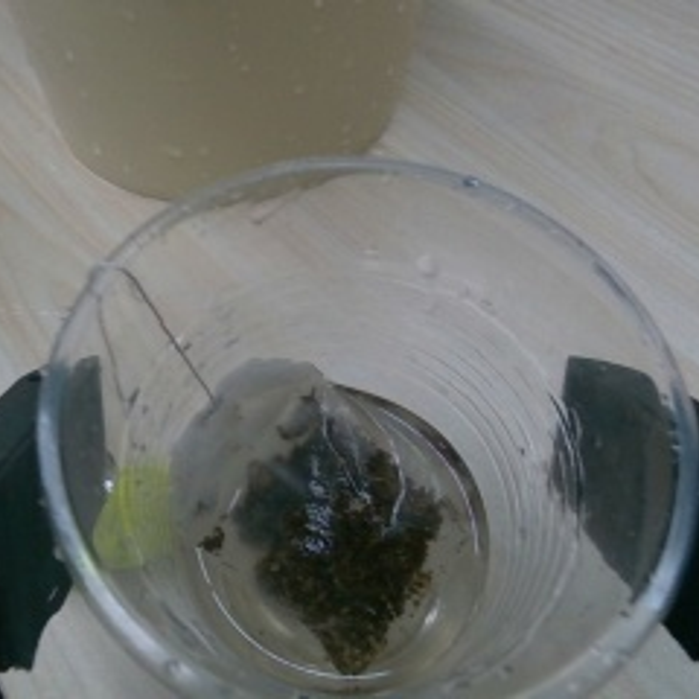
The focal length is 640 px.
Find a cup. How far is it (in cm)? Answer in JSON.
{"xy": [199, 91], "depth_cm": 17.7}
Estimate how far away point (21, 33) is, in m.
0.190
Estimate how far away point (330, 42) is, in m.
0.177
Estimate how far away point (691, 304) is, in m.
0.189
